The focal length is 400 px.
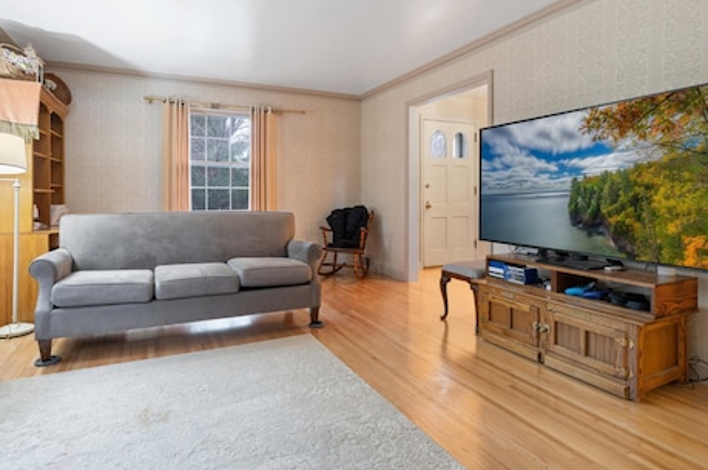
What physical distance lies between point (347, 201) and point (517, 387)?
3.96m

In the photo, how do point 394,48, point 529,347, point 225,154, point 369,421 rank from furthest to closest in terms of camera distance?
point 225,154 → point 394,48 → point 529,347 → point 369,421

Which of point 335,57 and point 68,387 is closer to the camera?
point 68,387

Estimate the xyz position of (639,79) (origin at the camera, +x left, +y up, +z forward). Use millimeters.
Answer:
(-1822, 1020, 2676)

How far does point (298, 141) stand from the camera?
555cm

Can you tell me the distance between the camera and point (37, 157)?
3726mm

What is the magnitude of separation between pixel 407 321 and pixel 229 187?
10.2ft

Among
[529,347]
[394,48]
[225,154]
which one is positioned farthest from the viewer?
[225,154]

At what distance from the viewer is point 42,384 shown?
221cm

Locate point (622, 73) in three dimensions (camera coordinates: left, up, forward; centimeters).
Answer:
(-178, 110, 276)

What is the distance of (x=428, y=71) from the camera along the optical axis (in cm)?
450

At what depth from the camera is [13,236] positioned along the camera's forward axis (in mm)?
3126

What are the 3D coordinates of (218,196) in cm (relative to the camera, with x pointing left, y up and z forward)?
(185, 54, 525)

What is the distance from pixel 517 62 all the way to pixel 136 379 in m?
3.71

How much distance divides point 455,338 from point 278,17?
9.70 ft

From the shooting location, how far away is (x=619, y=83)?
278cm

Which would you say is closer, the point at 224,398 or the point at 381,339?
the point at 224,398

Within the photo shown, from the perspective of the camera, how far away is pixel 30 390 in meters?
2.13

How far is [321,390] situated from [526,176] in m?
2.03

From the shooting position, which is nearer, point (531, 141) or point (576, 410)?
point (576, 410)

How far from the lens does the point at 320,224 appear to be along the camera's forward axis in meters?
5.84

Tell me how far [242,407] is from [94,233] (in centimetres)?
206

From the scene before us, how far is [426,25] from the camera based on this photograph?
3.42 metres
